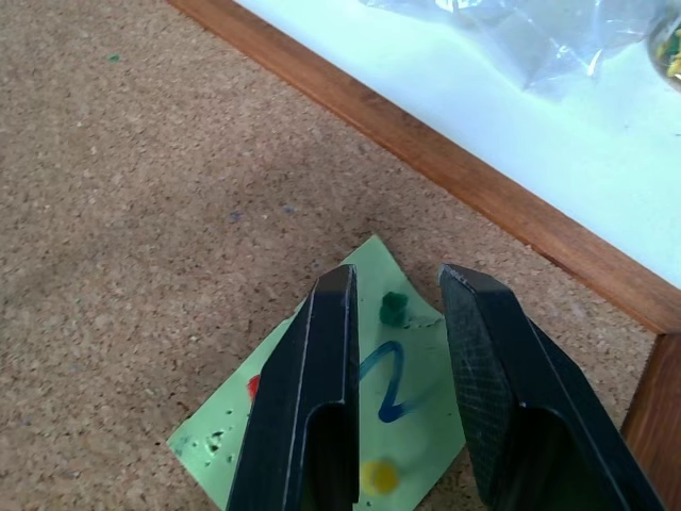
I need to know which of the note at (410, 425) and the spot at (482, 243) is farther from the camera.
The spot at (482, 243) is further.
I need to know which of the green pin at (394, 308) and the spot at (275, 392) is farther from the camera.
The green pin at (394, 308) is further.
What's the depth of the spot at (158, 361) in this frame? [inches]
About 4.2 in.
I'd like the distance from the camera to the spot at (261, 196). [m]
Depth: 0.134 m.
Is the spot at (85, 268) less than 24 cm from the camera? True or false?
True
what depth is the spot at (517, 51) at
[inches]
About 7.7 in.
